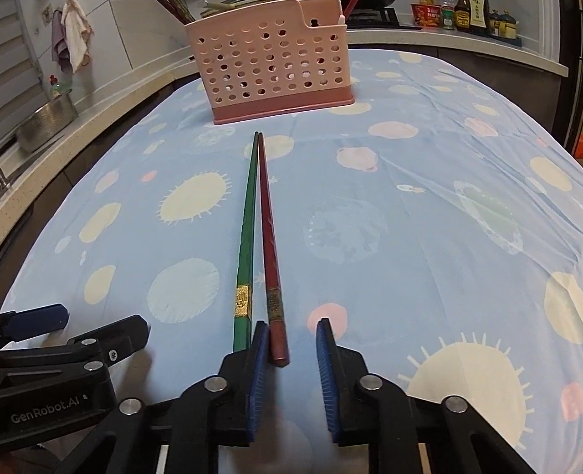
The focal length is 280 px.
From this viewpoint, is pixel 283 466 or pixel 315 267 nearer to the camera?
pixel 283 466

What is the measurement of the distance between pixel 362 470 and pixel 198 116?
444mm

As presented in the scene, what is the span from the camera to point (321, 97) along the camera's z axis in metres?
0.318

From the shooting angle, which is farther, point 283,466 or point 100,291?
point 100,291

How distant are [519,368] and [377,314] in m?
0.077

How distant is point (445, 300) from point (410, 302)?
0.019 m

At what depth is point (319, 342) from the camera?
0.108 meters

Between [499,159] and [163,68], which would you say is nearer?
[499,159]

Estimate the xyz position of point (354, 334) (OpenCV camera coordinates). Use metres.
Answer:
(0.028, 0.043, 0.120)

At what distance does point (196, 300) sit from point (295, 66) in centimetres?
27.8

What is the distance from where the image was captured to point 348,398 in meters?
0.070

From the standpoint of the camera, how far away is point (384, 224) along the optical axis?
0.164 meters

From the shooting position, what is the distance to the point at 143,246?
192 millimetres

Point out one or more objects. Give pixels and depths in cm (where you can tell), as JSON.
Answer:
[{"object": "pink perforated utensil basket", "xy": [269, 76], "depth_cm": 29.7}, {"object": "dark red chopstick", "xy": [268, 237], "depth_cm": 17.0}, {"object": "metal pot", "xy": [46, 120]}, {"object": "blue patterned tablecloth", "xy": [428, 227], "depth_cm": 15.6}, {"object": "green chopstick", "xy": [246, 245], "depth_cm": 16.9}]

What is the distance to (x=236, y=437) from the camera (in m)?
0.058

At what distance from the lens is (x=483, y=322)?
4.24 inches

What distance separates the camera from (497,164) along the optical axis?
193 mm

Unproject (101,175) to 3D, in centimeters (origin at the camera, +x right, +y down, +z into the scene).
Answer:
(-26.5, -9.2, 32.5)
